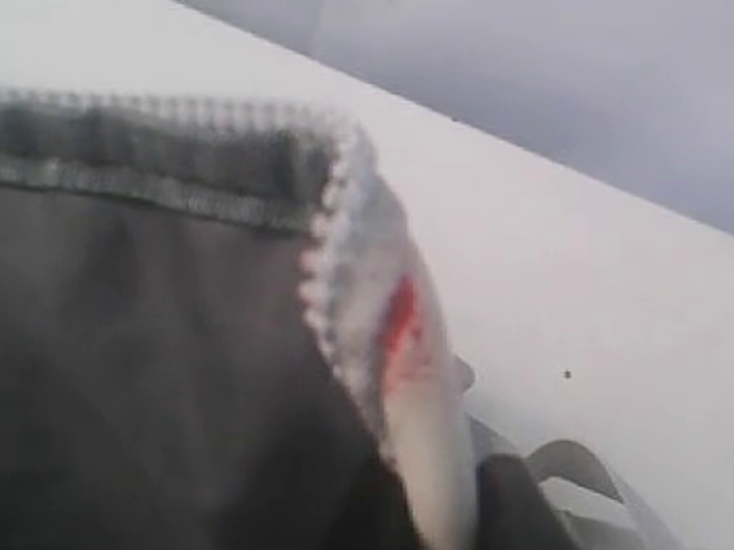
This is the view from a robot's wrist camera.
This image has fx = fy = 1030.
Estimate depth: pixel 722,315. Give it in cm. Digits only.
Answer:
48.1
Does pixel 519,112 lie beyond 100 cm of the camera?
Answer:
No
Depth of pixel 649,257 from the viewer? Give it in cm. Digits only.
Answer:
48.7
